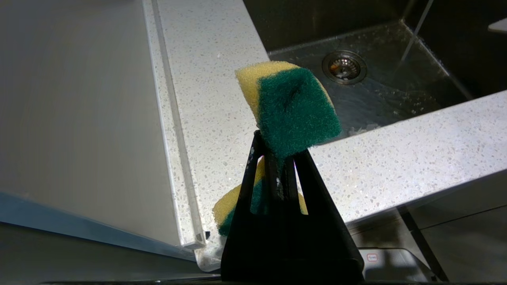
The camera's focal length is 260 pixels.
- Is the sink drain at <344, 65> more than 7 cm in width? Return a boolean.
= true
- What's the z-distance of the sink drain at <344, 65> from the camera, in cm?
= 69.6
